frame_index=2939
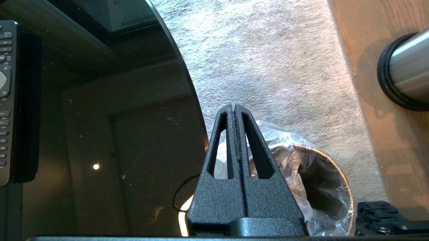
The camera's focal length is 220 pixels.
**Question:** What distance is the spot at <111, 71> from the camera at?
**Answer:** 27 cm

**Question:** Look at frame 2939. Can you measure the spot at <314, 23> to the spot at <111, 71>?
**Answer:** 65 cm

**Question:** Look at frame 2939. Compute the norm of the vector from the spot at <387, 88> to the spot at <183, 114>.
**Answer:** 66 cm

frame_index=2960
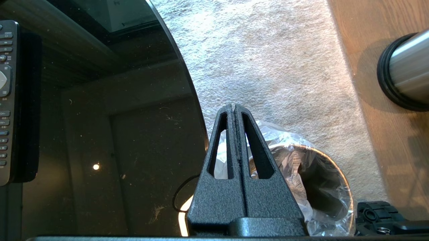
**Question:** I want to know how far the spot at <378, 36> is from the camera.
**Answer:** 66 cm

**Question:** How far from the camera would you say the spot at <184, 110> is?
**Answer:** 26 cm

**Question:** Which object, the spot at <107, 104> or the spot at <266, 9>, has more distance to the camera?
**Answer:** the spot at <266, 9>

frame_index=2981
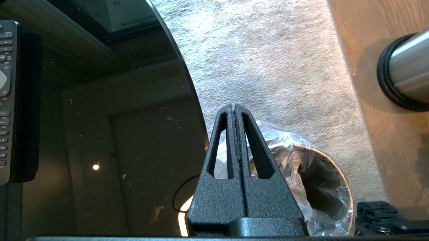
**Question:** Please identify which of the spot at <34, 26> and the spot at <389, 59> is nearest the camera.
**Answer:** the spot at <34, 26>

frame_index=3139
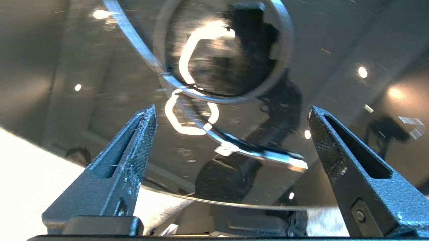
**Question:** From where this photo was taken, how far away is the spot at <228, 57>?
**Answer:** 17 cm

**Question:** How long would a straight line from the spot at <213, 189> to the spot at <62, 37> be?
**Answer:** 19 cm

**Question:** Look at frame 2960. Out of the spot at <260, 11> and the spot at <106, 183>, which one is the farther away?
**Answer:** the spot at <260, 11>

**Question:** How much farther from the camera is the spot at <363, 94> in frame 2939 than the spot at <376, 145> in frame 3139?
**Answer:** 46 cm

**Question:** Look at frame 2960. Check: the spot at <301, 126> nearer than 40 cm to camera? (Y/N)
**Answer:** N

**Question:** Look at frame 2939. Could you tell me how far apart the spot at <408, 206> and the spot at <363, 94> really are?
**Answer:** 33 cm

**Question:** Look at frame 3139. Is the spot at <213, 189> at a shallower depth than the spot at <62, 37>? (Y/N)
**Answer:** N

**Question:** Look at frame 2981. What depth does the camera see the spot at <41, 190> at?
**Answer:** 27 cm

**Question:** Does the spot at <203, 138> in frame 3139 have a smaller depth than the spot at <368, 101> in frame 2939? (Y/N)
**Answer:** Y

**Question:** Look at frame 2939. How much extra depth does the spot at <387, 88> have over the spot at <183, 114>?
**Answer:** 37 cm

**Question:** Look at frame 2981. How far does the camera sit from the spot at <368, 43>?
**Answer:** 66 cm

